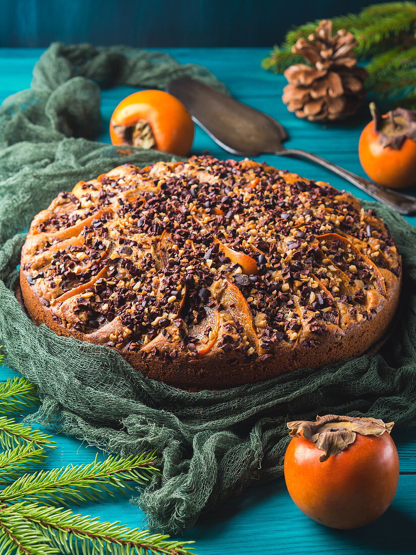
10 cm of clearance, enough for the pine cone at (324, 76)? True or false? true
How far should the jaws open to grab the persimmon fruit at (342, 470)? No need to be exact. approximately 6 cm
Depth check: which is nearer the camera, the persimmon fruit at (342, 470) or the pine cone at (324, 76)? the persimmon fruit
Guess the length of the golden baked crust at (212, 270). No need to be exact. approximately 24 cm
